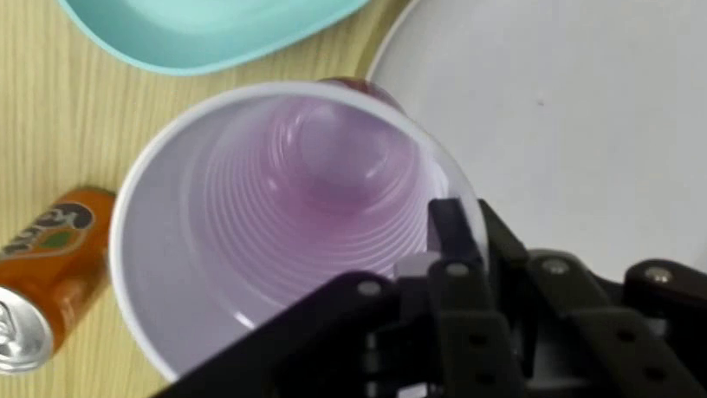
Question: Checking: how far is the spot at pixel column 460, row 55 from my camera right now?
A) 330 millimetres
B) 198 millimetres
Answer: A)

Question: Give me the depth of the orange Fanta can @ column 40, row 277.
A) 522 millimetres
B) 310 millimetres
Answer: B)

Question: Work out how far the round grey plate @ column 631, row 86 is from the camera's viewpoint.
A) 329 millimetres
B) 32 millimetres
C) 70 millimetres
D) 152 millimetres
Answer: A)

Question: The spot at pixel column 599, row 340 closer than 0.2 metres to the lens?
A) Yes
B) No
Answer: A)

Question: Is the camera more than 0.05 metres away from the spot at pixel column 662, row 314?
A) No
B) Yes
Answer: B)

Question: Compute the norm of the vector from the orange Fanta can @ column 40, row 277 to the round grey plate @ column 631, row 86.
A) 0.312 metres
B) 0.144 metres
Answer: A)

